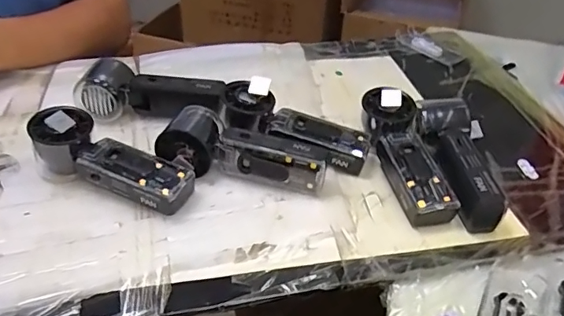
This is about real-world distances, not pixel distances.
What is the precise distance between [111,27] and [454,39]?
1.809 feet

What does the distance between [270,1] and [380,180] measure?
1.30 metres

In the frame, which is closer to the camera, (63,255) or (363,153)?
(63,255)

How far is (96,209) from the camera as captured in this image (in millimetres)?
458

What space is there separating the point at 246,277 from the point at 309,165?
120 mm

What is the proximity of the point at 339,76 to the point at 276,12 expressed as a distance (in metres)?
1.09

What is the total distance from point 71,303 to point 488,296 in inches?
13.16

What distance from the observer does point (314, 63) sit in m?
0.72

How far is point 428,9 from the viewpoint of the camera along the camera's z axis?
71.15 inches

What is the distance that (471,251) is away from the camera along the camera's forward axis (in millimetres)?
438

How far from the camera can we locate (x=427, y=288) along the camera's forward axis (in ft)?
1.35

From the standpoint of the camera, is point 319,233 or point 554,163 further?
point 554,163

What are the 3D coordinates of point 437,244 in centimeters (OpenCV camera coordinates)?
(14.2, 7.9, 44.4)

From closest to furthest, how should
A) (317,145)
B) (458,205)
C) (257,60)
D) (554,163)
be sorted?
(458,205) → (317,145) → (554,163) → (257,60)

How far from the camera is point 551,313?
383 mm

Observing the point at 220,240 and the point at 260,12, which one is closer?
the point at 220,240

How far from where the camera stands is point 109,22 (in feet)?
2.39

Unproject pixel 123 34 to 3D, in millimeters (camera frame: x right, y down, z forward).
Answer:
(-251, -196, 773)

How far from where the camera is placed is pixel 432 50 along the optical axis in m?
0.76

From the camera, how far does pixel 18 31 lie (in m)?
0.62

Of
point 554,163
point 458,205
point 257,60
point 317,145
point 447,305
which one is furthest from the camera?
point 257,60

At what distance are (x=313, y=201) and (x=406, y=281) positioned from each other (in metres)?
0.11

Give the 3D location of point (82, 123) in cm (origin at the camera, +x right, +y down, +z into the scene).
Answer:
(-19.2, -3.4, 46.9)
